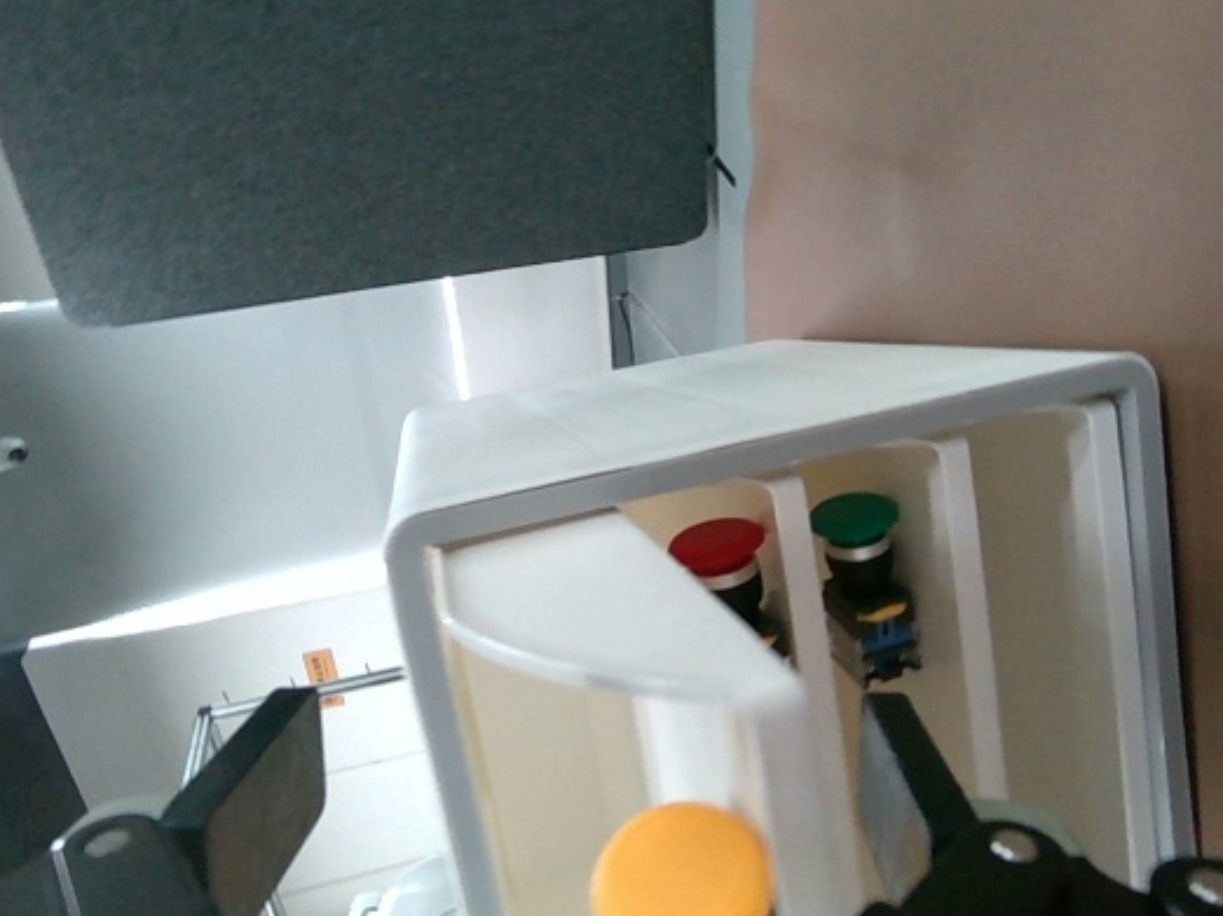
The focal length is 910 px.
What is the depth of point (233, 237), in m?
2.520
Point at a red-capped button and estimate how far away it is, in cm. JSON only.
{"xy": [715, 549], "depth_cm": 35.0}
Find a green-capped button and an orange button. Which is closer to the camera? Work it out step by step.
Green-capped button: pixel (856, 516), depth: about 38.7 cm
Orange button: pixel (682, 872), depth: about 20.4 cm
Comparison: 20.4 < 38.7
Closer to the camera: orange button
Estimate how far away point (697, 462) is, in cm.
30.3
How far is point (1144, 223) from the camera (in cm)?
34.5
